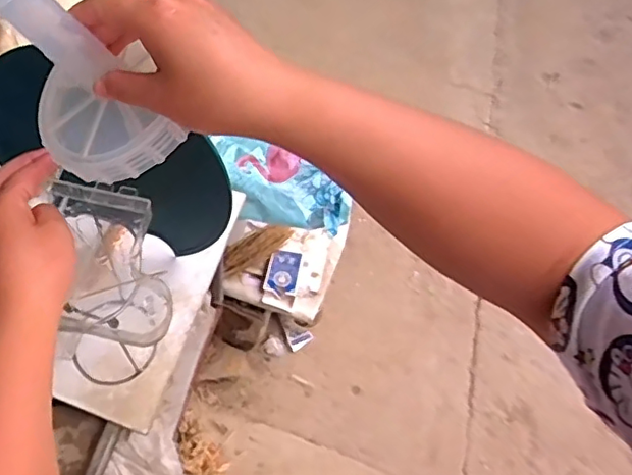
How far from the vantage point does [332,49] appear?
1873 millimetres

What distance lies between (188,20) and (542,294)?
9.92 inches

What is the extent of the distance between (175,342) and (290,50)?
4.620 feet

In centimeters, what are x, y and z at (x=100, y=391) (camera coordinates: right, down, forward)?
(-21.9, 15.6, 58.4)

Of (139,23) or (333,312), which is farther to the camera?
(333,312)

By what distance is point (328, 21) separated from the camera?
186.4cm

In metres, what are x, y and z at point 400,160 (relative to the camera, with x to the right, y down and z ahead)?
(0.043, -0.042, 0.323)

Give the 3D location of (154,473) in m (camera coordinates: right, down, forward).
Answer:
(-0.252, 0.359, 0.914)

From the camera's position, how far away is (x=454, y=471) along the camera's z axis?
1335mm

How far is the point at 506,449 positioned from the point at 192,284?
3.118ft

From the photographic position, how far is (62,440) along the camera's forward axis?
1.926 feet

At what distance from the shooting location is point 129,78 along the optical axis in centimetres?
32.2

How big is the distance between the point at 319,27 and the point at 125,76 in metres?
1.65

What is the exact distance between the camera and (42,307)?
0.34m

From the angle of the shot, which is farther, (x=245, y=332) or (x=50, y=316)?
(x=245, y=332)

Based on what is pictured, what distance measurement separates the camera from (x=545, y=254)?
350 mm

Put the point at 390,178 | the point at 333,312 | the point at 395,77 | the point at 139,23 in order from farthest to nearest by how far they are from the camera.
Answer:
the point at 395,77, the point at 333,312, the point at 390,178, the point at 139,23

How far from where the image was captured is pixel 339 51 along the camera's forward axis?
1890 millimetres

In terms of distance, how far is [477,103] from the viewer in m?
1.81

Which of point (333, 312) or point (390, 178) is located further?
point (333, 312)

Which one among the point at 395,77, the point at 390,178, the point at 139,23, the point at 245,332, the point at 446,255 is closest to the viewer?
the point at 139,23

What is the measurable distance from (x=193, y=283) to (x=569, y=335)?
1.349ft

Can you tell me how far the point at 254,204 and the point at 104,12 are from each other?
1.804 ft
